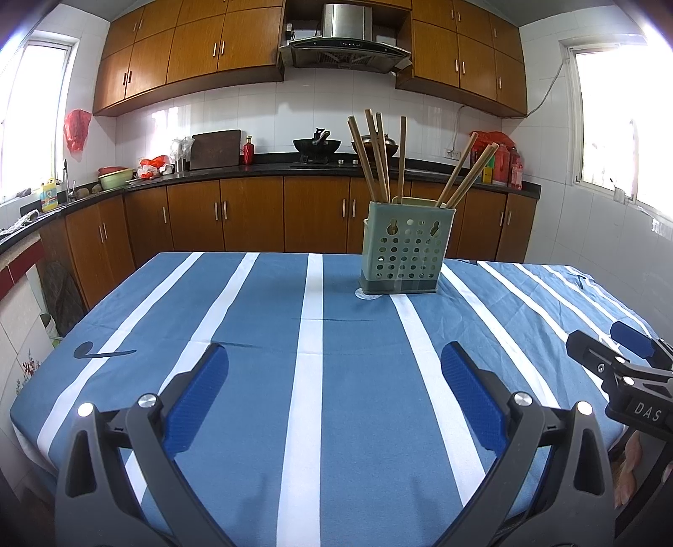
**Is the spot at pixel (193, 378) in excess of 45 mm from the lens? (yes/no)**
Yes

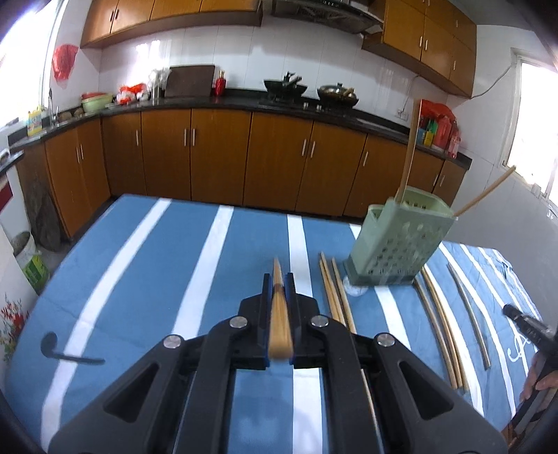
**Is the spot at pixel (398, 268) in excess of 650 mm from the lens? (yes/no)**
No

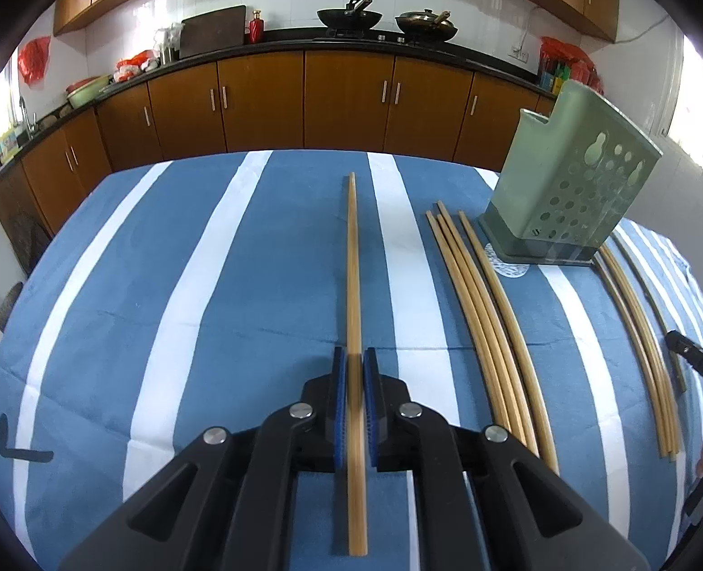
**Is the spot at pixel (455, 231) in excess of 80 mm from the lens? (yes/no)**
Yes

